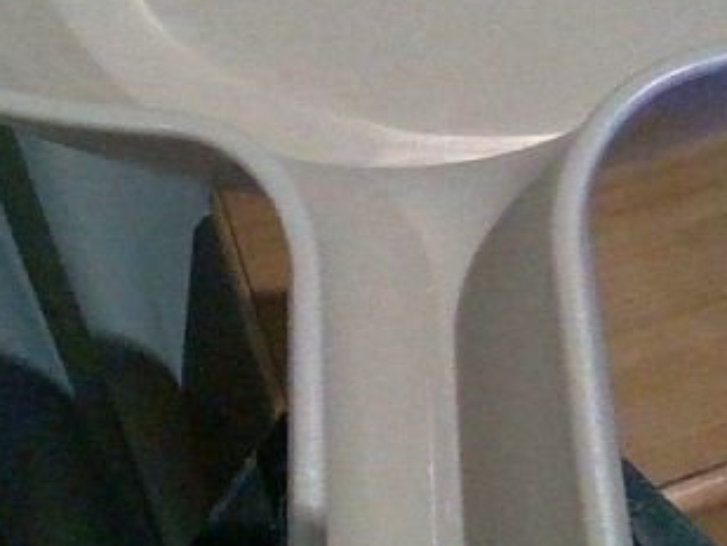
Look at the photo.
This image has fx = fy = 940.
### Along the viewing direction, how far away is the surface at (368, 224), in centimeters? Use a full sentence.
The camera sees the surface at (368, 224) at a depth of 9.8 cm.

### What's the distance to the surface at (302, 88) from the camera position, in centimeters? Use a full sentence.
Relative to the camera, the surface at (302, 88) sits at a depth of 17.0 cm.

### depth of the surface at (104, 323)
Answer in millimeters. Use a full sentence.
The distance from the camera to the surface at (104, 323) is 724 mm.

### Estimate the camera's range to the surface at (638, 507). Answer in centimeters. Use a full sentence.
Relative to the camera, the surface at (638, 507) sits at a depth of 8.1 cm.

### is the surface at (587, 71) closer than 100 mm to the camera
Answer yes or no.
no

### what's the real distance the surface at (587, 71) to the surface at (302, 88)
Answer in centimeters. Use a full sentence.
In the real scene, the surface at (587, 71) and the surface at (302, 88) are separated by 5.0 cm, point to point.

